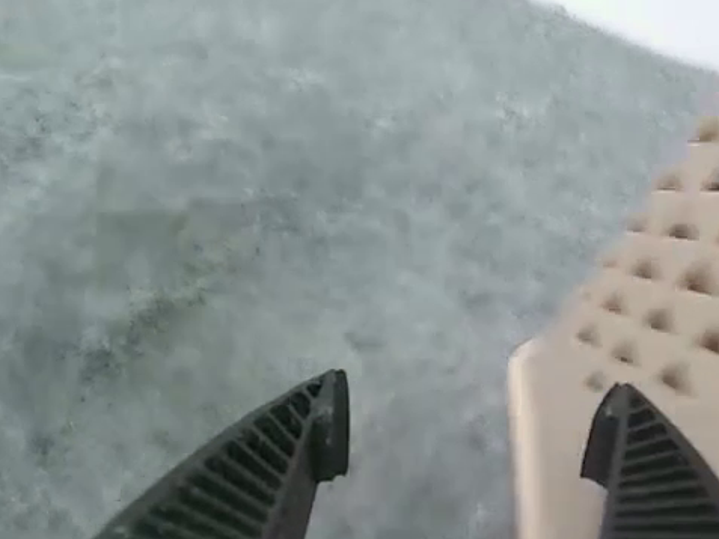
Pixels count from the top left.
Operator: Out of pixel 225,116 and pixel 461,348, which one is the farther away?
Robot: Pixel 225,116
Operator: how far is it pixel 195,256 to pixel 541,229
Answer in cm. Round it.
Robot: 12 centimeters
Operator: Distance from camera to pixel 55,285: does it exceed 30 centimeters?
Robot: No
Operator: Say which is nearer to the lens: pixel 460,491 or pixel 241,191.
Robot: Pixel 460,491
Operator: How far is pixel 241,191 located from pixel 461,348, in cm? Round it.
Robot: 9 centimeters
